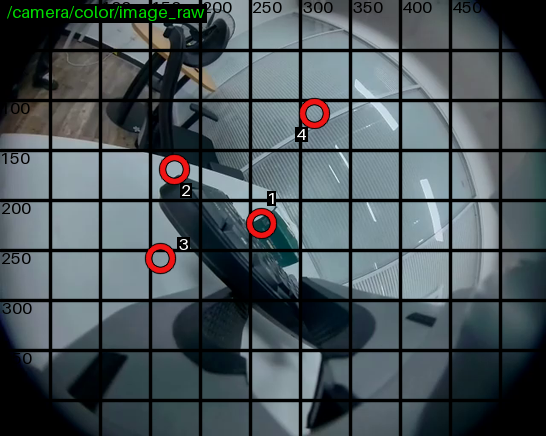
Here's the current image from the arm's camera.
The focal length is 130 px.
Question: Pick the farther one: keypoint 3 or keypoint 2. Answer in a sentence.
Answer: Keypoint 2 is farther.

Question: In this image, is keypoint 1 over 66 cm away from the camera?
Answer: No.

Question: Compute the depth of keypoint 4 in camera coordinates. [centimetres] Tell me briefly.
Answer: Looks like 72.5 cm.

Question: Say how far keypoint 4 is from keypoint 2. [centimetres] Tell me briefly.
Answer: Best guess: 94.4 cm.

